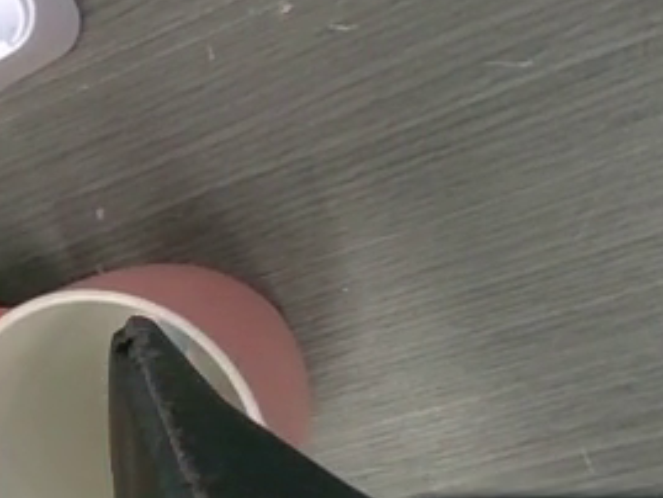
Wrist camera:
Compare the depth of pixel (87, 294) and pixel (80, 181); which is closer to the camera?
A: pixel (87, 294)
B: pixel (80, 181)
A
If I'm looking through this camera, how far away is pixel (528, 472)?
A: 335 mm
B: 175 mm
A
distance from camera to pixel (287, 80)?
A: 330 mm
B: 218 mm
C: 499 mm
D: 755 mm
A
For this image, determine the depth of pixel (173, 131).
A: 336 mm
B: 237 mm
A
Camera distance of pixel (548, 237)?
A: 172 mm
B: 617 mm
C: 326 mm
C
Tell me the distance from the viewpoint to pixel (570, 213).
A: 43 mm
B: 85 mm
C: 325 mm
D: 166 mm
C
